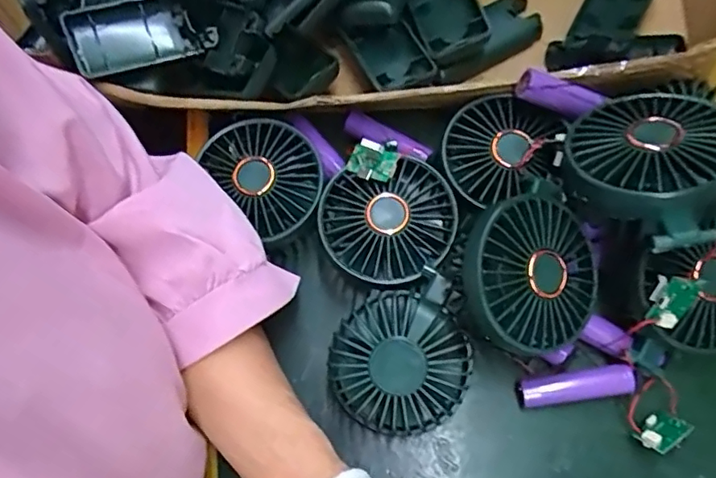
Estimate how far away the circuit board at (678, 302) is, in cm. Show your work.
Edges: (684, 277), (661, 328)
Actual size ≈ 3.1 cm
Apparent size = √((684 − 661)² + (328 − 277)²) = 56 px
Focal length ≈ 550 px
Distance from the camera = focal length × actual size / apparent size = 550 × 3.1 / 56 = 30.4 cm
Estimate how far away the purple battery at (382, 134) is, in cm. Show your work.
Edges: (346, 119), (427, 160)
Actual size ≈ 6.5 cm
Apparent size = √((427 − 346)² + (160 − 119)²) = 91 px
Distance from the camera = focal length × actual size / apparent size = 550 × 6.5 / 91 = 39.3 cm
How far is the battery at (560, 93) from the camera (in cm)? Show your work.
Edges: (520, 77), (595, 108)
Actual size ≈ 5.1 cm
Apparent size = √((595 − 520)² + (108 − 77)²) = 81 px
Distance from the camera = focal length × actual size / apparent size = 550 × 5.1 / 81 = 34.6 cm
